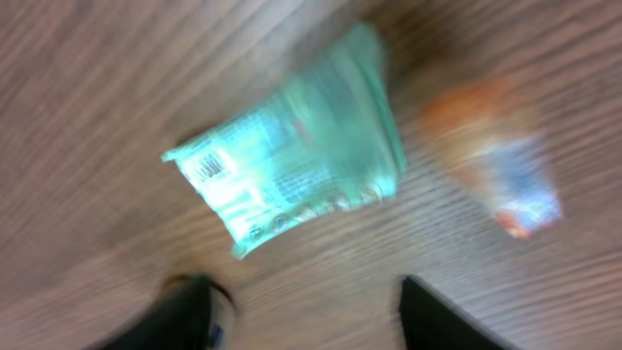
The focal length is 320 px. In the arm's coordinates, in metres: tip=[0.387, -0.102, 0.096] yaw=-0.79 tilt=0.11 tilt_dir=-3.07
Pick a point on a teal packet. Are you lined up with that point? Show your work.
Teal packet: pixel (301, 161)
Where the gripper would land: (319, 166)
Offset right in the image ~ -0.010 m
Offset up in the image ~ 0.003 m
Image right, in the arm's axes = (cos(yaw), sin(yaw)) = (cos(-0.79), sin(-0.79)) = (0.704, -0.710)
Image up, in the arm's axes = (-sin(yaw), cos(yaw)) = (0.710, 0.704)
Move = offset right * image right + offset up * image up = -0.010 * (0.704, -0.710) + 0.003 * (0.710, 0.704) = (-0.005, 0.009) m
Target = tip + move = (0.387, -0.102) + (-0.005, 0.009) = (0.382, -0.093) m
Length of the move = sqrt((-0.005)**2 + 0.009**2) = 0.010 m
Lined up (within 0.02 m)? 0.010 < 0.02, so yes
